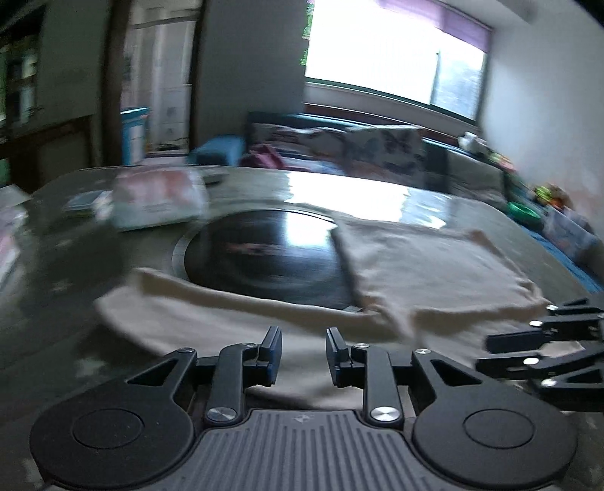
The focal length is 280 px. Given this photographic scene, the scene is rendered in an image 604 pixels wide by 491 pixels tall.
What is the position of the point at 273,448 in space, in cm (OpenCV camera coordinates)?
(-0.6, 3.8, 5.0)

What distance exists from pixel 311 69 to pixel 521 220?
2.28 m

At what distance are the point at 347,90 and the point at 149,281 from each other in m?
2.67

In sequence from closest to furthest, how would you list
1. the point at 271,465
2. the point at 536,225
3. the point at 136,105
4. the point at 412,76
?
the point at 271,465, the point at 536,225, the point at 412,76, the point at 136,105

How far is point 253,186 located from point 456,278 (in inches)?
14.33

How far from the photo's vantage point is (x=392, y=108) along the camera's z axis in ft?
7.70

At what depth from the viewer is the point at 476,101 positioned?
7.714ft

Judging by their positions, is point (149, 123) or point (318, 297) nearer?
point (318, 297)

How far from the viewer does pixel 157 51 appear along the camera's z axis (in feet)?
8.83

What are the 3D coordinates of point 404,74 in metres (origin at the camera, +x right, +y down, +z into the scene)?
(1.032, -1.963, 2.237)

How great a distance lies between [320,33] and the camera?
198.4 centimetres

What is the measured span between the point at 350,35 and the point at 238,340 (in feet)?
9.71

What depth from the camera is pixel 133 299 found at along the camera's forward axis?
20.3cm

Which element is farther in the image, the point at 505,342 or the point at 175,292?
the point at 175,292

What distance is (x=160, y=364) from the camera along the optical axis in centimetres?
8.6

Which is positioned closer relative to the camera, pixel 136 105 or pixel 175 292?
pixel 175 292

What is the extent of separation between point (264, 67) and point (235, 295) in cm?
196.2

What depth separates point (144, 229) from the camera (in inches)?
12.43

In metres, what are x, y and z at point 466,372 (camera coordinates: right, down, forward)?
(0.053, 0.034, 0.076)

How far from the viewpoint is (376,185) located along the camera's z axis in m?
0.59

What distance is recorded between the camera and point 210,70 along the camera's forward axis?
60.29 inches

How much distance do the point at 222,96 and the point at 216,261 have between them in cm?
188.2

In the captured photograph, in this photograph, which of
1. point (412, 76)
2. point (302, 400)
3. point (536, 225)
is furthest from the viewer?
point (412, 76)
